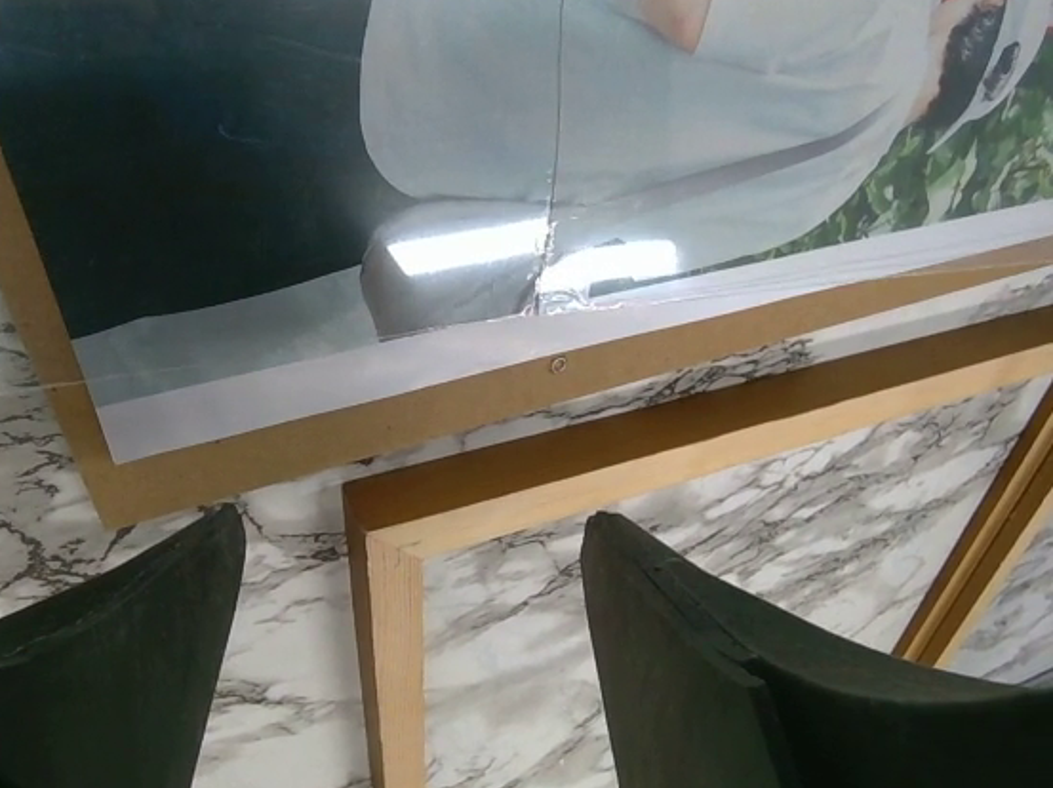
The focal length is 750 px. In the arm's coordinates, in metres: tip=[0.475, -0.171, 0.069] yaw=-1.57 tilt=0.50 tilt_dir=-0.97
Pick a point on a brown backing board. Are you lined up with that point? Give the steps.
Brown backing board: at (141, 490)
Spot straight below the gripper: (352, 427)
Error right in the image ≈ -0.050 m
Error up in the image ≈ -0.004 m
Image right, in the arm's axes = (cos(yaw), sin(yaw)) = (cos(-1.57), sin(-1.57)) = (0.001, -1.000)
Image up, in the arm's axes = (-sin(yaw), cos(yaw)) = (1.000, 0.001)
Move = error right × image right + error up × image up = -0.050 × (0.001, -1.000) + (-0.004) × (1.000, 0.001) = (-0.004, 0.050) m
New position = tip + move = (0.475, -0.171) + (-0.004, 0.050) = (0.471, -0.121) m
Distance to move = √((-0.004)² + 0.050²) = 0.050 m
Lined up (within 0.02 m)? 0.050 ≥ 0.02, so no
